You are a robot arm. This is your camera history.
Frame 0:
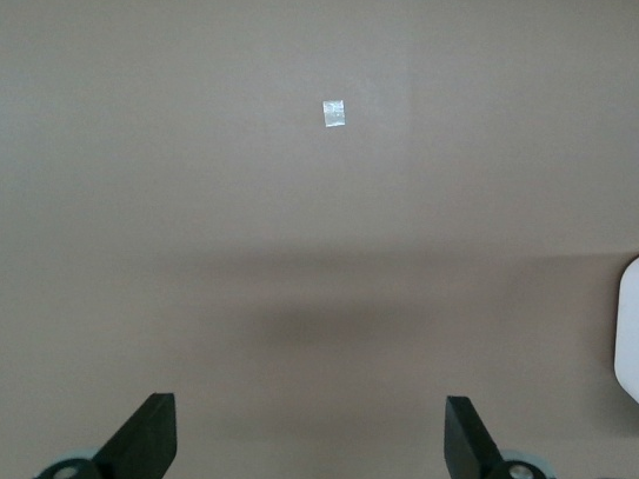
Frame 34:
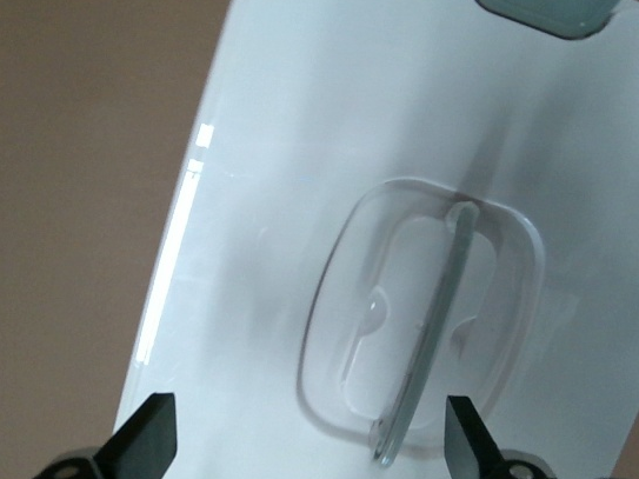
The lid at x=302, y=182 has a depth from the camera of 20 cm.
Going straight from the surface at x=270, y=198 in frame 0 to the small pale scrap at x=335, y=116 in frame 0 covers 13 cm.
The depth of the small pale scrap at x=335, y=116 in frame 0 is 55 cm.
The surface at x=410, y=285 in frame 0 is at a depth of 58 cm.
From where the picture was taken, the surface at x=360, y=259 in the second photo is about 21 cm away.
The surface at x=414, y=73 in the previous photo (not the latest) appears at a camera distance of 53 cm.
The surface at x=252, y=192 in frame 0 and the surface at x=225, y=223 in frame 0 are 5 cm apart.
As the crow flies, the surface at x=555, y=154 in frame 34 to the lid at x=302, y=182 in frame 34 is 12 cm.
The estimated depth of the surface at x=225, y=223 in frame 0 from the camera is 58 cm.
